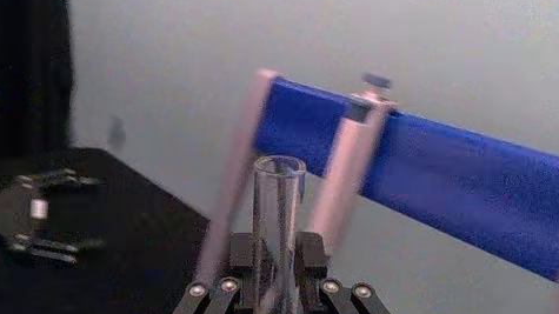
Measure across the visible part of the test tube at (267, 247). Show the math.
True size ≈ 1.3 cm
Edges: (253, 247), (294, 248)
Size in pixels = √((294 − 253)² + (248 − 247)²) = 41 px
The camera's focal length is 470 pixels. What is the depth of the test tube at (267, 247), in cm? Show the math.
Distance = focal length × true size ÷ size in pixels = 470 × 1.3 ÷ 41 = 14.9 cm
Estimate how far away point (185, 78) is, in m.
0.712
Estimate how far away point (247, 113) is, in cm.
43.4
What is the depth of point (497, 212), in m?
0.282
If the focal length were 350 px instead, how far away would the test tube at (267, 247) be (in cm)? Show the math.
Distance = focal length × true size ÷ size in pixels = 350 × 1.3 ÷ 41 = 11.1 cm
